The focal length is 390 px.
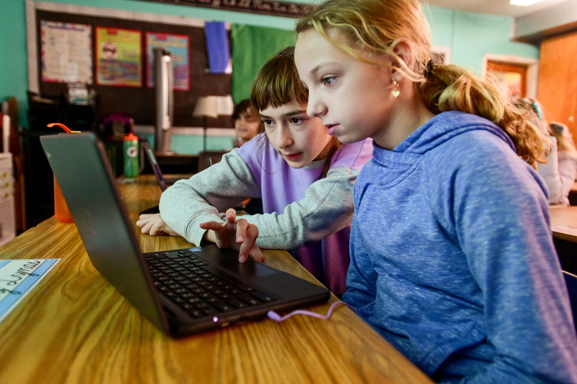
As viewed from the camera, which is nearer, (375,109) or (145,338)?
(145,338)

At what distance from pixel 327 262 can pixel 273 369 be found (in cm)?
69

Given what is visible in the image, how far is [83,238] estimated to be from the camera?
24.7 inches

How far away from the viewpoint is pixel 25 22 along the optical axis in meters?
3.49

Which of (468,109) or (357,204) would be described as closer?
(468,109)

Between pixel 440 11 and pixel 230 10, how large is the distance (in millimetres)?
2481

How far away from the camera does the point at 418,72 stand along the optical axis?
70 cm

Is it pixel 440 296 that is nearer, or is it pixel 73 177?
pixel 73 177

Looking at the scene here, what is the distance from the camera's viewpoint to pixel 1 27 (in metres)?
3.44

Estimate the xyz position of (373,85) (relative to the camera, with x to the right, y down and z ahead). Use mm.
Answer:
(140, -175, 633)

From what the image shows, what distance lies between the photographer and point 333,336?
1.37ft

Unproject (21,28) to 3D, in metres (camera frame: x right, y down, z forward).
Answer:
(-2.43, -1.49, 3.50)

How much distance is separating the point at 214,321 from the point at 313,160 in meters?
0.67

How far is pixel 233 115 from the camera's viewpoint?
3.25m

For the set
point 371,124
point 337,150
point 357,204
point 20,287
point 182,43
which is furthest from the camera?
point 182,43

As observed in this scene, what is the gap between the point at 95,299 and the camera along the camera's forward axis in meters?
0.52

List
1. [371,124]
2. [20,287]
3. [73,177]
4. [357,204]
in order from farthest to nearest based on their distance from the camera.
[357,204] → [371,124] → [20,287] → [73,177]

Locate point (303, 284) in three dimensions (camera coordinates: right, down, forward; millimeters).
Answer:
(21, 131, 545)

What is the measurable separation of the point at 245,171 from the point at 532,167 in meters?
0.74

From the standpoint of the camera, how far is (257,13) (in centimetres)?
408

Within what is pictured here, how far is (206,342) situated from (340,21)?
21.2 inches

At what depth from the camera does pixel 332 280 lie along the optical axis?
1.02 m

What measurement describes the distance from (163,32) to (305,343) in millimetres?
4026
